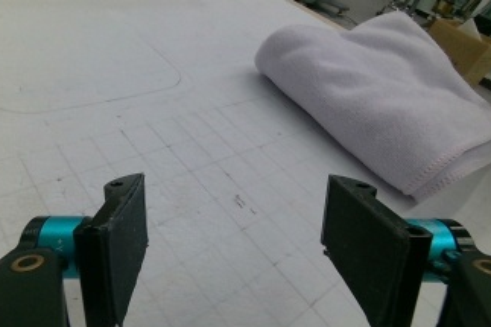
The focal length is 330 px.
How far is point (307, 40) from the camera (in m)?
0.259
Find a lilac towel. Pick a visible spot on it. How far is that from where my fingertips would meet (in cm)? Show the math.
Where the fingertips would meet: pixel (234, 200), depth ≈ 11.2 cm
Lilac towel: pixel (370, 78), depth ≈ 24.7 cm
Forward = object depth − fingertip depth = 24.7 − 11.2 = 13.5 cm
Right of the fingertips ≈ 11.6 cm
Down from the fingertips ≈ -8.4 cm
Total distance = √(forward² + right² + down²) = √(13.5² + 11.6² + (-8.4)²) = 19.7 cm
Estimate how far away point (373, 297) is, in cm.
7.7
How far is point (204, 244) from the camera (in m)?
0.156
